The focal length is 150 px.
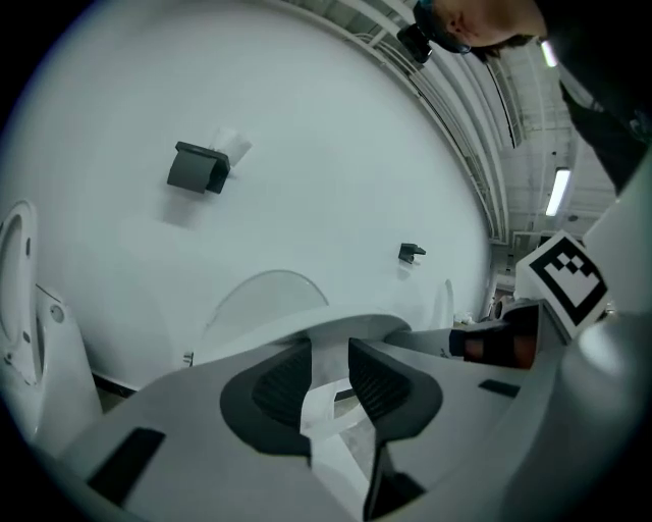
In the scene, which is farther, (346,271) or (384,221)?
(384,221)

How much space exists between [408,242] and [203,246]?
42.54 inches

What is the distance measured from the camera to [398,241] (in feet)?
2.94

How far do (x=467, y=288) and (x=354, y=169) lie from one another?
2.50m

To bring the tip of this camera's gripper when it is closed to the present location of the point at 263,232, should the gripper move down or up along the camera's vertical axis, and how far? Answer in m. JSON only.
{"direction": "up", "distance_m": 0.159}

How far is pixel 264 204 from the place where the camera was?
515mm

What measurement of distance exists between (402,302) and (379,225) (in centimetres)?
55.9

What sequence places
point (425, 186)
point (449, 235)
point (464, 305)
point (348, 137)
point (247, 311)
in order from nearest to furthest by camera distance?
point (247, 311) → point (348, 137) → point (425, 186) → point (449, 235) → point (464, 305)

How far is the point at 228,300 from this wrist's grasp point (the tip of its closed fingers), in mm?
256

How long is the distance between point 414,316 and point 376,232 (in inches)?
30.48

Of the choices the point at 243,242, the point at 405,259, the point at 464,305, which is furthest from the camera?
the point at 464,305

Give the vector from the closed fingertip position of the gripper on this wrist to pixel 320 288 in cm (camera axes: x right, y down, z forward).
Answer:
(-4.4, 5.9, 55.4)

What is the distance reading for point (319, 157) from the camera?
1.962ft

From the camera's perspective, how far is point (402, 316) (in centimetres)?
100.5

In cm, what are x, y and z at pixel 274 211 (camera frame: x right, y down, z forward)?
(-20.0, -18.8, 53.7)

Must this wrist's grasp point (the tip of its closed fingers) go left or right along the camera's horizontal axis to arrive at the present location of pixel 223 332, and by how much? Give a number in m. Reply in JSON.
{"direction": "left", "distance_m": 0.211}

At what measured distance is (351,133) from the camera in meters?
0.67

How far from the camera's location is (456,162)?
144.6 centimetres

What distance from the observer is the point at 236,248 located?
0.49 metres

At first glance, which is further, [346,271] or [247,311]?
[346,271]

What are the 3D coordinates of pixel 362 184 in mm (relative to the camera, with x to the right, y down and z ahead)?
(171, -399, 723)

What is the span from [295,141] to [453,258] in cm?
182.5

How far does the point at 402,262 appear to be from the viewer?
93.8cm

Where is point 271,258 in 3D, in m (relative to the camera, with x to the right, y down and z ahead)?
(-0.211, -0.014, 0.549)

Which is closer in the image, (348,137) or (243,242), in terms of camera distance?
(243,242)

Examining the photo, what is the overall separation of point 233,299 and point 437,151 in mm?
1953

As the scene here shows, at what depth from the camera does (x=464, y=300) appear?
186.9 centimetres
